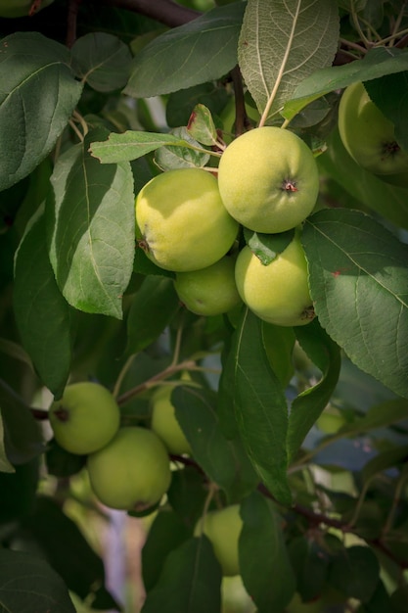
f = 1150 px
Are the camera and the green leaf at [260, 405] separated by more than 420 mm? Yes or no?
Yes.
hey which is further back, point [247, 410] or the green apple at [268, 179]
Point [247, 410].
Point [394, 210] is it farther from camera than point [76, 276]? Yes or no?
Yes.
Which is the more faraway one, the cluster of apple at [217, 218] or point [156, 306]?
Point [156, 306].
